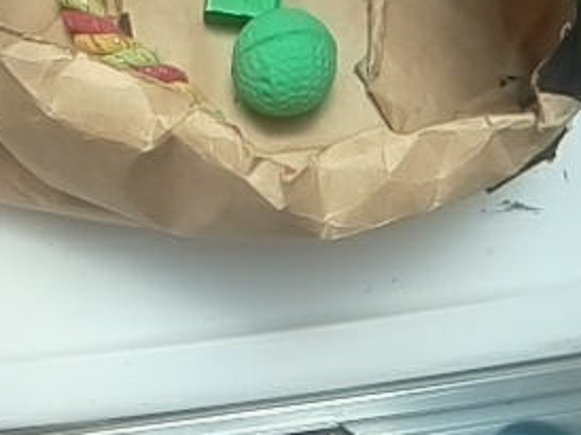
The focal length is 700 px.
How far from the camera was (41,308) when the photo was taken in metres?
0.278

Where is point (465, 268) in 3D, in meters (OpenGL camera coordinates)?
(0.072, -0.021, -0.300)

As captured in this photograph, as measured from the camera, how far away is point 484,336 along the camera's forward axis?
11.74 inches

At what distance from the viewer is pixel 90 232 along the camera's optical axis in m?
0.283

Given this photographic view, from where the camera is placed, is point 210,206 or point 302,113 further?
point 302,113

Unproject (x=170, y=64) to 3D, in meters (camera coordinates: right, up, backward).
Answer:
(-0.046, 0.060, -0.273)

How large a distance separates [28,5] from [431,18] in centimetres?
16.7

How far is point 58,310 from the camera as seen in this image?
0.278 metres

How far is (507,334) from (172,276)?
14.0cm

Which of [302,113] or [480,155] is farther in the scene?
[302,113]

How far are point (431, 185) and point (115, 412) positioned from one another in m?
0.160

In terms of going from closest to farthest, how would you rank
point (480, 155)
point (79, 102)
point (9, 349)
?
point (79, 102) < point (480, 155) < point (9, 349)

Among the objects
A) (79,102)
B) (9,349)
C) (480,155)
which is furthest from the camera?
(9,349)

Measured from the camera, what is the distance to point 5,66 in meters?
0.170

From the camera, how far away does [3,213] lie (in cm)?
27.9

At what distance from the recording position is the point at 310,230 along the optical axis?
0.195m

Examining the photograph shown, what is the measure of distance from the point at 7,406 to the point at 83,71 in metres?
0.164

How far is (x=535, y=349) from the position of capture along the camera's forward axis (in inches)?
11.83

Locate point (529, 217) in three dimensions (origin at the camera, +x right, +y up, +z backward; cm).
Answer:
(9.9, 0.0, -30.5)

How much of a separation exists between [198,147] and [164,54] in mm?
125

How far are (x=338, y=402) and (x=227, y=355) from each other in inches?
1.93

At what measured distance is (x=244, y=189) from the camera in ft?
0.602

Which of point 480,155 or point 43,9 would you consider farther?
point 43,9
